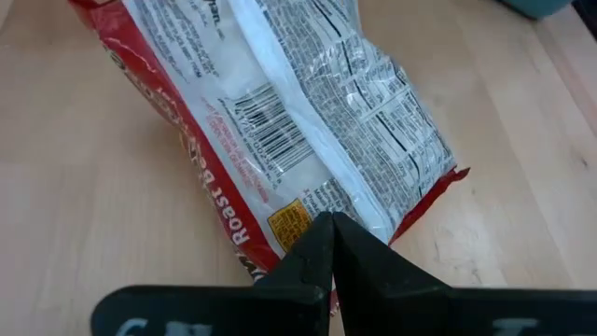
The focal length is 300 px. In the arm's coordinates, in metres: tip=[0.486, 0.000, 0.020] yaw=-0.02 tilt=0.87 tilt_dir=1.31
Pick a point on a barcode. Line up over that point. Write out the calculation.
Barcode: at (270, 127)
Spot straight below the gripper: (309, 241)
Error right in the picture ≈ -0.026 m
Error up in the picture ≈ 0.027 m
Picture right, in the arm's axes = (cos(yaw), sin(yaw)) = (cos(-0.02), sin(-0.02)) = (1.000, -0.020)
Picture up, in the arm's axes = (-sin(yaw), cos(yaw)) = (0.020, 1.000)
Move = error right × picture right + error up × picture up = -0.026 × (1.000, -0.020) + 0.027 × (0.020, 1.000) = (-0.025, 0.028) m
New position = tip + move = (0.486, 0.000) + (-0.025, 0.028) = (0.461, 0.028) m
Distance to move = √((-0.025)² + 0.028²) = 0.038 m
Lined up to begin with (within 0.02 m)? 0.038 ≥ 0.02, so no
